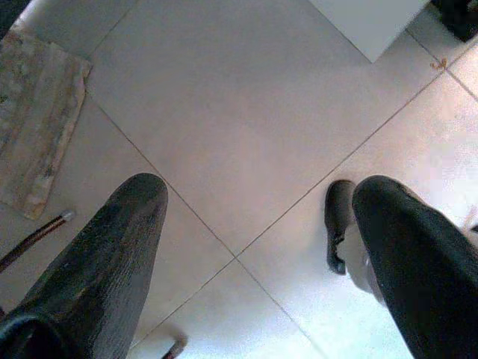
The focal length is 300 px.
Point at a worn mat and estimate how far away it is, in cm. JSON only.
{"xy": [37, 128], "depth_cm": 69.1}
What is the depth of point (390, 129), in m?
0.583
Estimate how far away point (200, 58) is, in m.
0.641
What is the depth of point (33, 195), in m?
0.696
